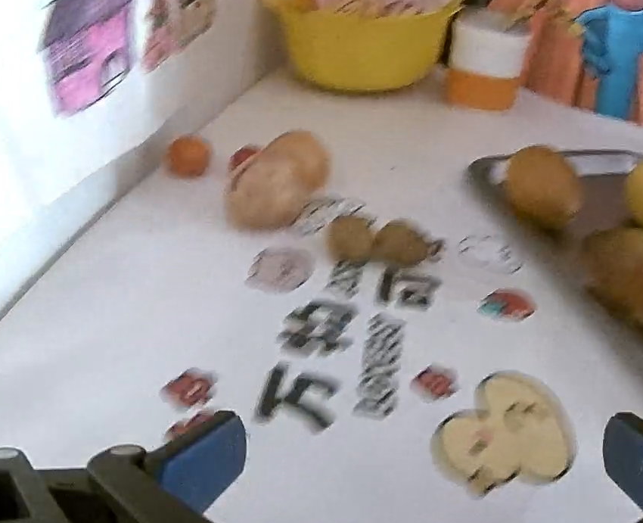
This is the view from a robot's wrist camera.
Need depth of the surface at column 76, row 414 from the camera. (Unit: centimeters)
21.9

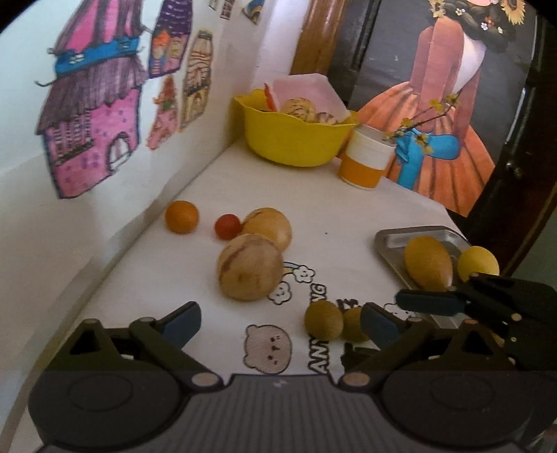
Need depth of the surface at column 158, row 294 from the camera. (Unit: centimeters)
17.1

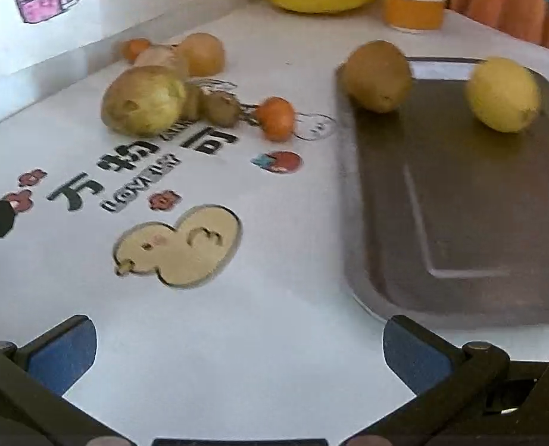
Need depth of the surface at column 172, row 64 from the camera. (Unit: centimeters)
35.8

